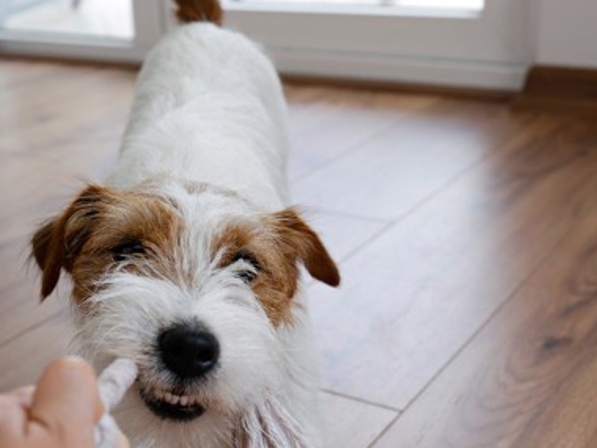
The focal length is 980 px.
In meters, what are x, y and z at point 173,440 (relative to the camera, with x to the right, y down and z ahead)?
(-0.14, 0.24, 1.06)

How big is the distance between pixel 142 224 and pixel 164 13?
252cm

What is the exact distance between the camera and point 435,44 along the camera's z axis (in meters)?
3.02

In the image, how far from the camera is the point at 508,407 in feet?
4.64

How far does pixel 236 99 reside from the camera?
5.43 feet

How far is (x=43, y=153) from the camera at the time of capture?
265 cm

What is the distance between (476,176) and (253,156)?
995mm

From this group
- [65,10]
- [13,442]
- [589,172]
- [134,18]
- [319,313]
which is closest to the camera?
[13,442]

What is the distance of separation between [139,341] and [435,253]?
1100 mm

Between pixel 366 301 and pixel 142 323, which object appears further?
pixel 366 301

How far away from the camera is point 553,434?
1.35m

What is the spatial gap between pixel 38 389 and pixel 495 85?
8.59ft

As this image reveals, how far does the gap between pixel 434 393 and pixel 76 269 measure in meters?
0.60

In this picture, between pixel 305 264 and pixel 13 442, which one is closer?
pixel 13 442

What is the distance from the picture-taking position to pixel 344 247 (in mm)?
1982

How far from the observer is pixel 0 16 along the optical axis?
4.10m

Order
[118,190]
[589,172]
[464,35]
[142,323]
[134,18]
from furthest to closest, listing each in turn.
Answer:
[134,18] > [464,35] > [589,172] > [118,190] > [142,323]

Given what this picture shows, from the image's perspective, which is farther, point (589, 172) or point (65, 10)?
point (65, 10)

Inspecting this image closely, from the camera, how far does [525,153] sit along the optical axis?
249cm

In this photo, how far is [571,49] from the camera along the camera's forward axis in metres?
2.76

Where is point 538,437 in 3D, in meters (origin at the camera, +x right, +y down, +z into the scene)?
(0.32, 0.29, 1.34)

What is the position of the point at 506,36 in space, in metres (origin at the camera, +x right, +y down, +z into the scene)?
(0.60, -0.54, 2.93)

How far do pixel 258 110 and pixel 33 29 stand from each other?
268cm
